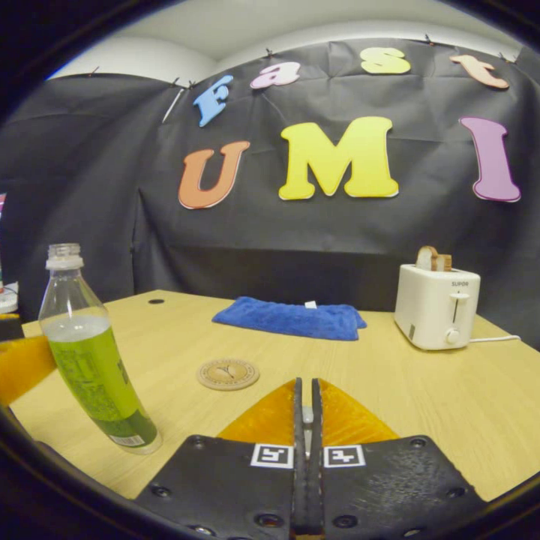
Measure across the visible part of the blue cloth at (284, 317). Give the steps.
Physical span ≈ 36.1 cm
Opposite edges: (219, 312), (365, 324)
Span in pixels = sqrt((365 - 219)^2 + (324 - 312)^2) = 146 px
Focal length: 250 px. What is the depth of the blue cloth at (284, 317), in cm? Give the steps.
Distance from the camera = focal length * physical span / span in pixels = 250 * 36.1 / 146 = 61.8 cm
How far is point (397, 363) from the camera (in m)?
0.378
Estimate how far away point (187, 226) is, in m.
0.907
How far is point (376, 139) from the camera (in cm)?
58.9
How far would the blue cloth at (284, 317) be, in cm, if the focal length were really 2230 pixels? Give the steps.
Distance from the camera = focal length * physical span / span in pixels = 2230 * 36.1 / 146 = 551.4 cm
